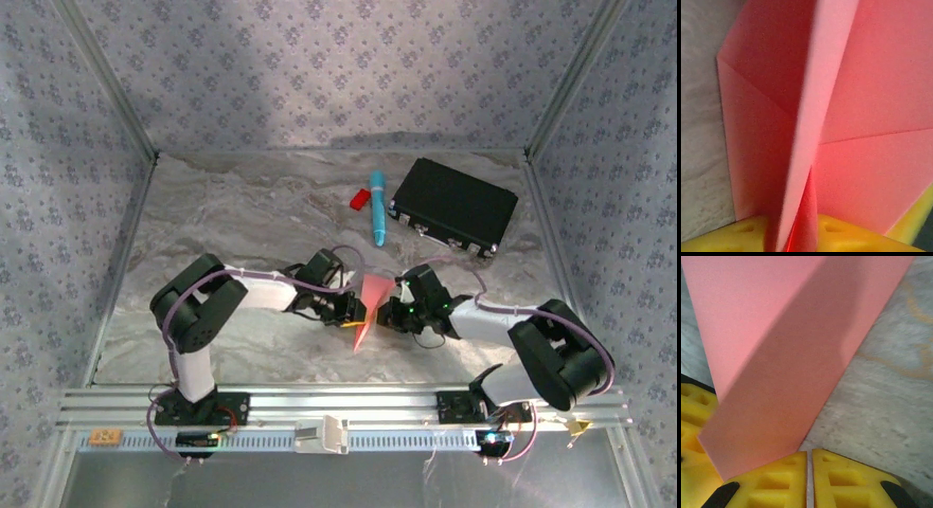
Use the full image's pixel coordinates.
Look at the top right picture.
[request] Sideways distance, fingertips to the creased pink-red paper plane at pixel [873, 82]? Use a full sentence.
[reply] The off-center distance of the creased pink-red paper plane at pixel [873, 82] from the gripper centerline is 2.1 centimetres to the right.
